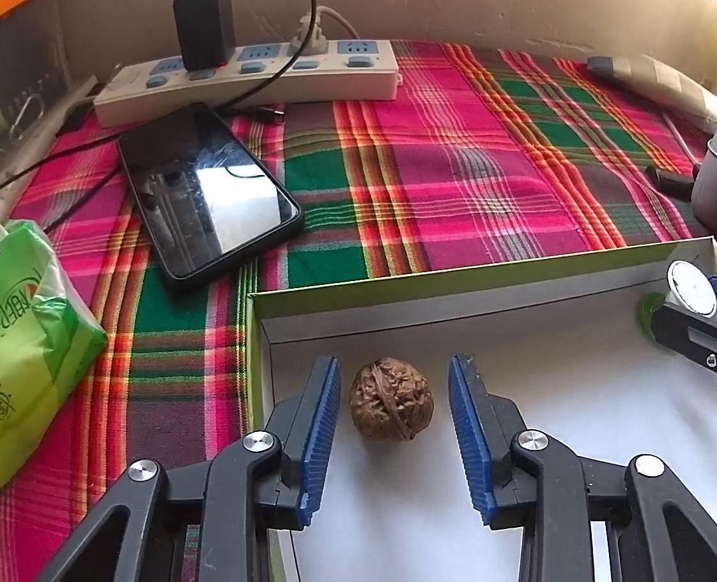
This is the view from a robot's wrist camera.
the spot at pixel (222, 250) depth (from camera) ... 175 millimetres
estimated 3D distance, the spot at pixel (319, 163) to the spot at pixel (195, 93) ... 125 millimetres
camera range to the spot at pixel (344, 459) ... 131 millimetres
